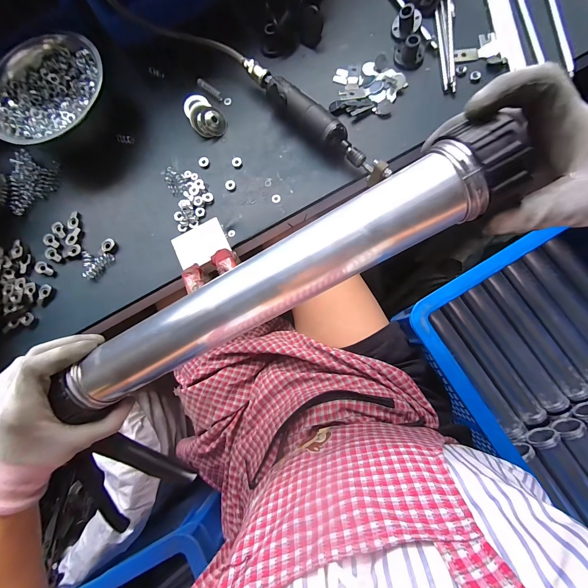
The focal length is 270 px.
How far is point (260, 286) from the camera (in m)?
0.193
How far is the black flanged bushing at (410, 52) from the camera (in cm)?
40.3
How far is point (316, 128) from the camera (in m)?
0.370
